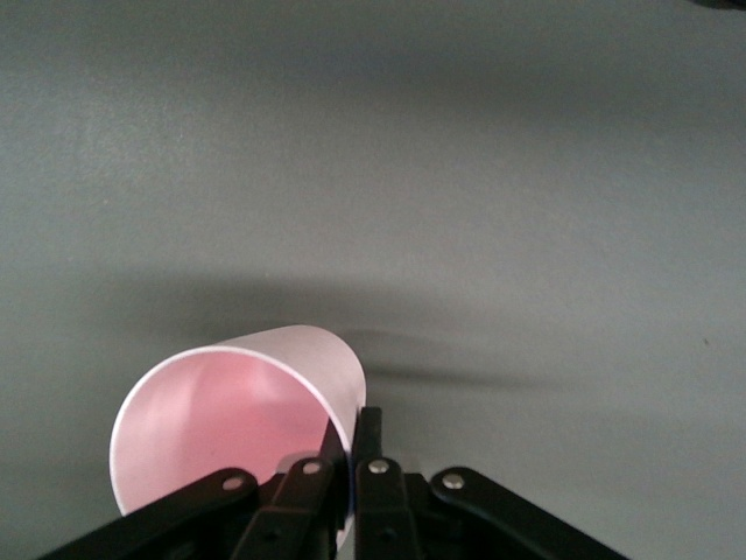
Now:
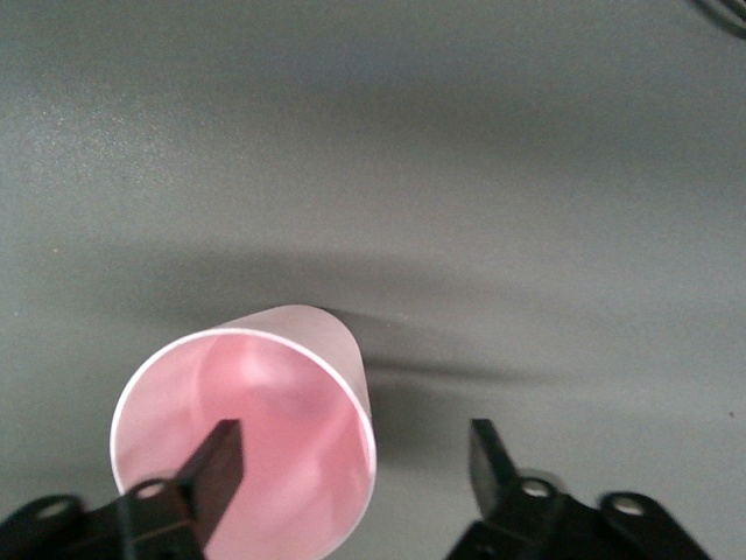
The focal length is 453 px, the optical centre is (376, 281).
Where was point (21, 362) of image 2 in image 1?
[74, 301]
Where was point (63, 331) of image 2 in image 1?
[111, 273]
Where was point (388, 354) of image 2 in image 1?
[398, 288]
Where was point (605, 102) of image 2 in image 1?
[584, 63]
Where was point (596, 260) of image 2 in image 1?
[579, 202]
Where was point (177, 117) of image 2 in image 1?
[212, 82]
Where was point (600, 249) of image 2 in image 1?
[583, 192]
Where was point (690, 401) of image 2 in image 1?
[667, 329]
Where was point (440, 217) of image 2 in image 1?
[441, 166]
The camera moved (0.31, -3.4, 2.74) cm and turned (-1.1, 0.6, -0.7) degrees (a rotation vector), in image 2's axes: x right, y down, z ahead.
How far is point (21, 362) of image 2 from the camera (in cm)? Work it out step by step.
In image 1: (74, 301)
Lens distortion: small
Corrected for the turn = (74, 301) rotated by (1.1, -0.6, 0.7) degrees = (67, 289)
Shift in y = 289 - 362 = -73 px
Pixels from centre = 289 - 281 = 8 px
Depth = (focal length * move down - pixels from centre * move ahead) / shift = (453 * (-3.4) - 8 * 2.74) / (-73) = (-1540.2 - 21.92) / (-73) = -1562.12 / (-73) = 21.4 cm
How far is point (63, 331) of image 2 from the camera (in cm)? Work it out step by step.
In image 1: (111, 273)
Lens distortion: small
Corrected for the turn = (111, 273) rotated by (1.1, -0.6, 0.7) degrees = (105, 261)
Shift in y = 261 - 331 = -70 px
Pixels from centre = 261 - 281 = -20 px
Depth = (focal length * move down - pixels from centre * move ahead) / shift = (453 * (-3.4) - (-20) * 2.74) / (-70) = (-1540.2 - (-54.8)) / (-70) = -1485.4 / (-70) = 21.2 cm
